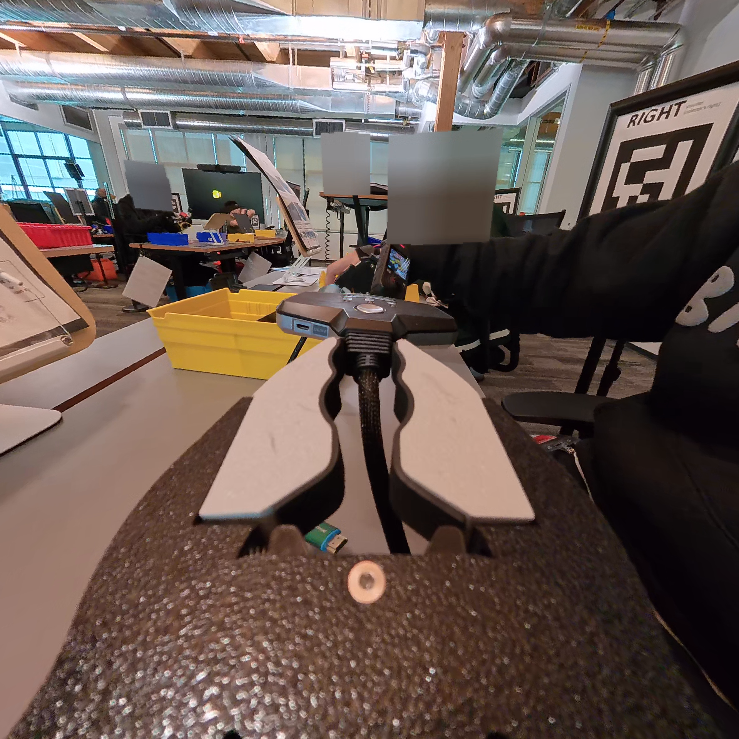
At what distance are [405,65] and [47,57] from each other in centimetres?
498.3

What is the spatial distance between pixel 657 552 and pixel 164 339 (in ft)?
2.16

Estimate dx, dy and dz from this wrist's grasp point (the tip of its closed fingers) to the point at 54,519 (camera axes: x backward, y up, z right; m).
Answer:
(-0.120, -0.138, -0.267)

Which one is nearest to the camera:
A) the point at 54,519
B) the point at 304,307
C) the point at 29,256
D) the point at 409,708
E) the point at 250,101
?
the point at 409,708

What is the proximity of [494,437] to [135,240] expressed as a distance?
4.14 m

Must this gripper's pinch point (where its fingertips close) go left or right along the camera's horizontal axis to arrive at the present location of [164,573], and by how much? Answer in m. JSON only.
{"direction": "left", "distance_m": 0.035}

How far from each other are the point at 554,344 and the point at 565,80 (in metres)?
2.85

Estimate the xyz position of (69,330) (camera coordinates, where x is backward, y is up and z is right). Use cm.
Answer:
(-37.0, 4.6, -35.8)

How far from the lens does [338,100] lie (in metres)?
4.91

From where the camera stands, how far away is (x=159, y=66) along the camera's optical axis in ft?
14.25

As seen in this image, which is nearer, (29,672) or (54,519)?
(29,672)

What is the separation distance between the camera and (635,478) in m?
0.29

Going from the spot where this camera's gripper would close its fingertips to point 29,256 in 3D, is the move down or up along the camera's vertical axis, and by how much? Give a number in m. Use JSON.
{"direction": "up", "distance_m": 0.124}

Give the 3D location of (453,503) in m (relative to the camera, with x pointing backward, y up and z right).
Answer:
(-0.065, -0.028, 0.018)

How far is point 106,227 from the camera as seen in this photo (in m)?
4.19

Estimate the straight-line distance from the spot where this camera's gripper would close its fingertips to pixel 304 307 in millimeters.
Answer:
48

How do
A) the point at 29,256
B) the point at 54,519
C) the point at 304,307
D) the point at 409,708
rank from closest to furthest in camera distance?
the point at 409,708, the point at 304,307, the point at 54,519, the point at 29,256

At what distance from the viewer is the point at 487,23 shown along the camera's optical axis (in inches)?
101.67

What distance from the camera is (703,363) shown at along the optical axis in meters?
0.28

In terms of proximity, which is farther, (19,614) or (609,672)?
(19,614)

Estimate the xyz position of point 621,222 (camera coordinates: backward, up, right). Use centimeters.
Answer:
(-38.8, 18.4, 31.5)

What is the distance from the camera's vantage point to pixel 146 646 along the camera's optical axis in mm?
43

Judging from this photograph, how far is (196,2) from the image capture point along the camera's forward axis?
8.681ft

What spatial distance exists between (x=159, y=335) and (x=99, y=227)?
5.28 meters

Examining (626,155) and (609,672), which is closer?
(609,672)

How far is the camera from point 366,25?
2741mm

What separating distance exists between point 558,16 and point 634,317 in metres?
3.93
